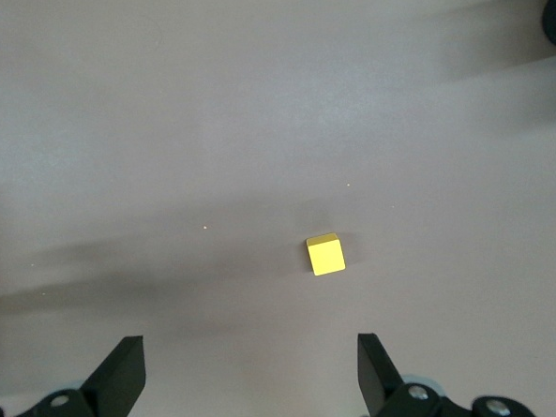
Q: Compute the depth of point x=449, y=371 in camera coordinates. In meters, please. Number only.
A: 0.637
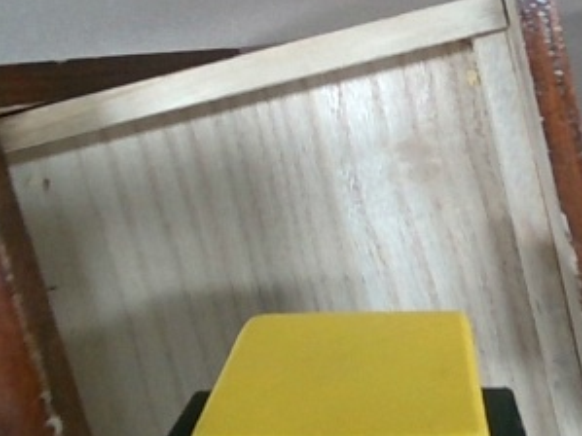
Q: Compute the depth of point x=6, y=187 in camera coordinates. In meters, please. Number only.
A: 0.191
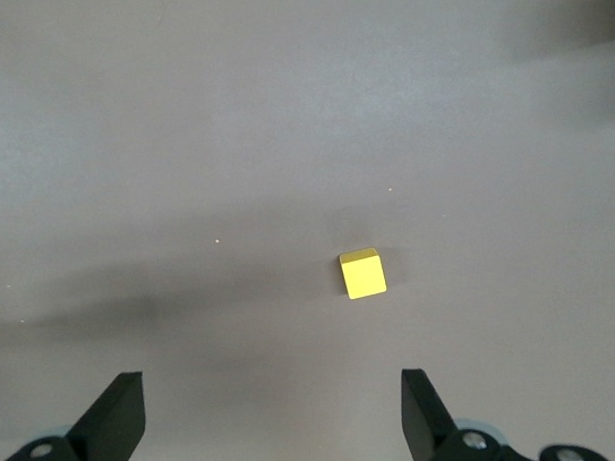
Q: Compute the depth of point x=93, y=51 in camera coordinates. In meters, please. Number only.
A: 0.555
